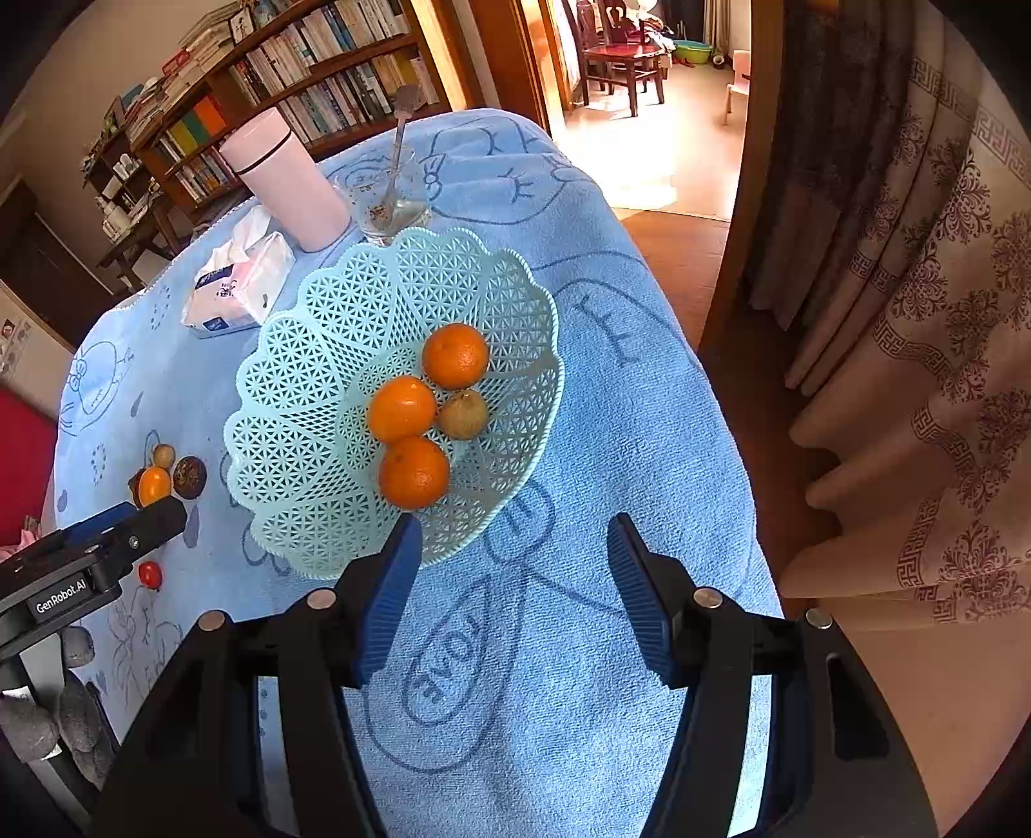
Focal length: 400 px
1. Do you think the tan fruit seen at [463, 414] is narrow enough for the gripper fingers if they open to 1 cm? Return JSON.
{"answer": false}
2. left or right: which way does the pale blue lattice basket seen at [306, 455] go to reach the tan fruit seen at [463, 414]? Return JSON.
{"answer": "right"}
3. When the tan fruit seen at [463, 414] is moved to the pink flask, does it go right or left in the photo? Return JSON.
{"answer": "left"}
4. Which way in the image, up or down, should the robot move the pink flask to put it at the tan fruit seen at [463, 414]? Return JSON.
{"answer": "down"}
